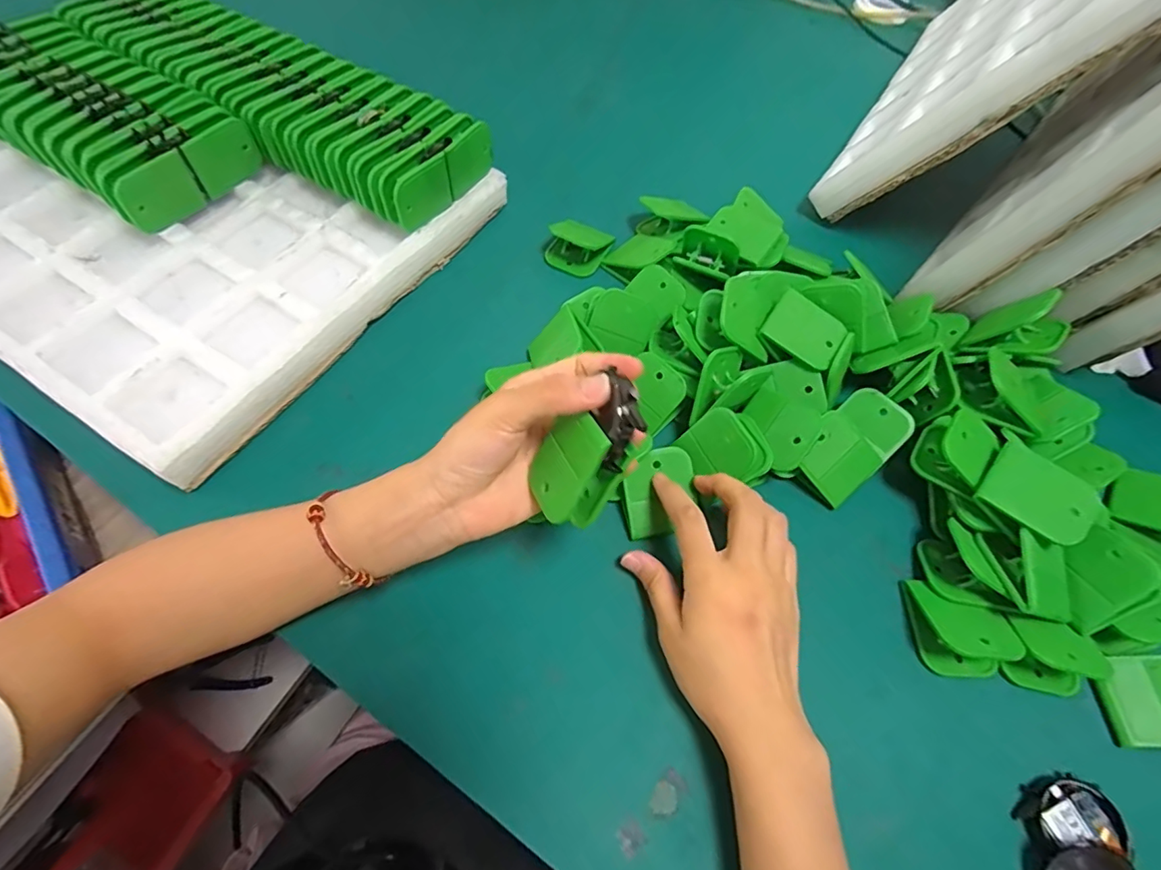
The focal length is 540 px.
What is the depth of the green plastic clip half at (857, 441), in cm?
37.3
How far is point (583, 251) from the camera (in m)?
0.452
